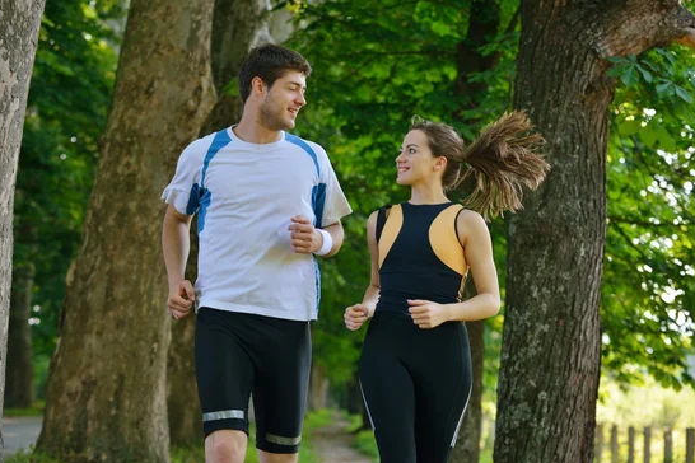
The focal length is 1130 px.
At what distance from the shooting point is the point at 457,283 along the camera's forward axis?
5.39 metres

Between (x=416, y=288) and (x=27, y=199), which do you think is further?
(x=27, y=199)

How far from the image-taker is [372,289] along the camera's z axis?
5.61 m

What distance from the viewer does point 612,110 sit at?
33.1 ft

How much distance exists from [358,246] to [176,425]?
6.52 metres

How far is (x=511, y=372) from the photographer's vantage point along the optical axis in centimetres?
839

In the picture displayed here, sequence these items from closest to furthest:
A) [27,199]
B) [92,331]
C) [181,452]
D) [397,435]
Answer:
[397,435], [92,331], [181,452], [27,199]

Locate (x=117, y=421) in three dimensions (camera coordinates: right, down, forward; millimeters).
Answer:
(-2067, 1712, 10150)

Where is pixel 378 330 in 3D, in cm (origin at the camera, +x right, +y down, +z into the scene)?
(15, 46, 532)

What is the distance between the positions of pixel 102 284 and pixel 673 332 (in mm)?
7899

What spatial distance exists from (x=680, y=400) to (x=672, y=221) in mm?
21677

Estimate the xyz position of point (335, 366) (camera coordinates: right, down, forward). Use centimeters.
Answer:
(-47, 527, 4385)

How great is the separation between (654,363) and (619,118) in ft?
14.5

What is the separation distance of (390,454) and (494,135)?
72.2 inches

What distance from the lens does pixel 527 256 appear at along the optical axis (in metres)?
8.42

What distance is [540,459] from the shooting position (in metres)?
8.20

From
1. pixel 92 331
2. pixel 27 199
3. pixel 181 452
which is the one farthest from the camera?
pixel 27 199

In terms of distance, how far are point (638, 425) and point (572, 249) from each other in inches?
1094

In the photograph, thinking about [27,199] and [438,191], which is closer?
[438,191]

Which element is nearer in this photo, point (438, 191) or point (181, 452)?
point (438, 191)

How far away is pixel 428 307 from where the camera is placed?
5120 millimetres

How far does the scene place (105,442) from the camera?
33.1 ft

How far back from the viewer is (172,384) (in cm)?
1501
